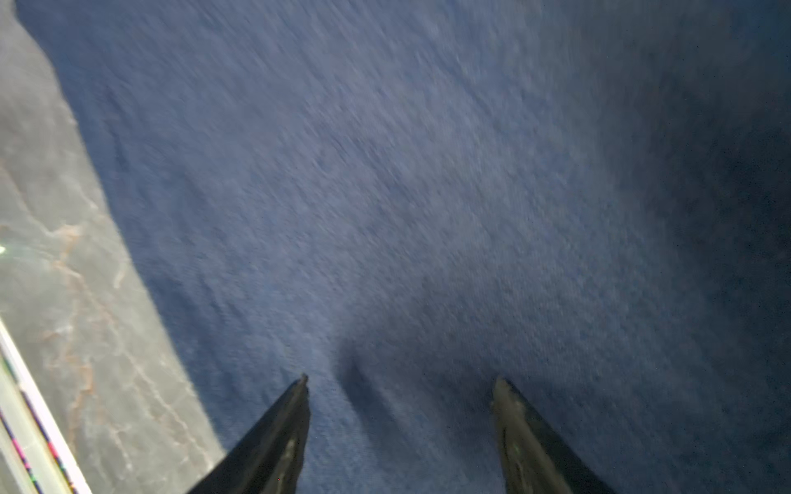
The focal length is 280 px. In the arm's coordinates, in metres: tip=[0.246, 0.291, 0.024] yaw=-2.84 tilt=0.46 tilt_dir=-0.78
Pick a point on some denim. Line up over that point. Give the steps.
Denim: pixel (424, 198)
Where the gripper would land: (400, 381)
Gap right in the image ≈ 0.009 m
Gap up in the image ≈ 0.064 m
Image right, in the arm's axes = (cos(yaw), sin(yaw)) = (cos(-2.84), sin(-2.84)) = (-0.955, -0.297)
Image up, in the arm's axes = (-sin(yaw), cos(yaw)) = (0.297, -0.955)
Move = gap right × image right + gap up × image up = 0.009 × (-0.955, -0.297) + 0.064 × (0.297, -0.955) = (0.010, -0.064) m
Target = tip + move = (0.246, 0.291) + (0.010, -0.064) = (0.256, 0.227) m
Length of the move = √(0.010² + (-0.064)²) = 0.065 m
Lined up before the move (within 0.02 m)? 0.065 ≥ 0.02, so no
